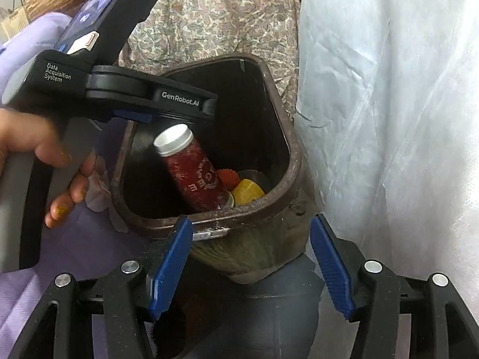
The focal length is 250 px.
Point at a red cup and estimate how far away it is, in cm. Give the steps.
Pixel: (195, 173)
Endpoints: (174, 182), (208, 160)
Apparent span = √((208 - 174)² + (182 - 160)²) = 40 px
Actual span ≈ 6.5 cm
Distance = focal length · actual span / apparent span = 250 · 6.5 / 40 = 40.6 cm
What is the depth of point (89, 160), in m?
0.13
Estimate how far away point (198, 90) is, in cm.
15.1
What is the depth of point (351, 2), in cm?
23.8
